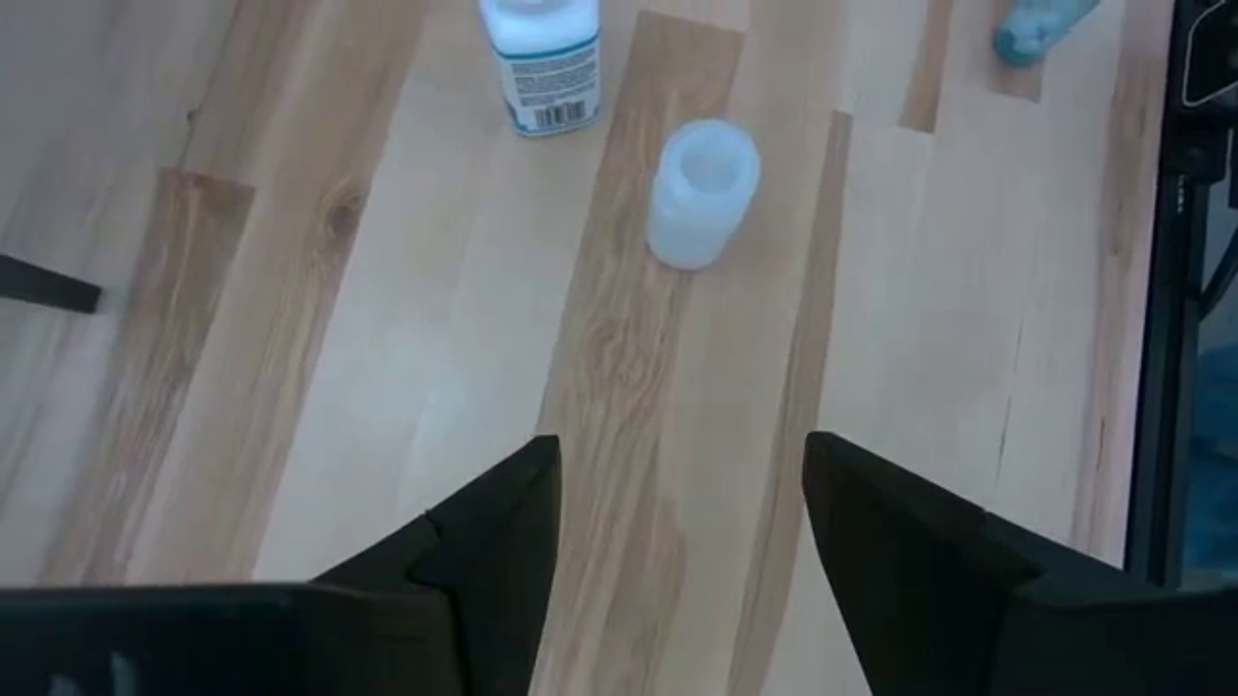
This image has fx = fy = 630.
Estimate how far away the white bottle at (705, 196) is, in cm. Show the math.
True size ≈ 3.1 cm
Endpoints: (654, 179), (748, 210)
Size in the image = √((748 − 654)² + (210 − 179)²) = 99 px
Distance from the camera = focal length × true size / size in the image = 630 × 3.1 / 99 = 19.7 cm
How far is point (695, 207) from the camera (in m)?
0.195
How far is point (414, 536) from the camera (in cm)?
6.9
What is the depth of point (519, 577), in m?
0.079
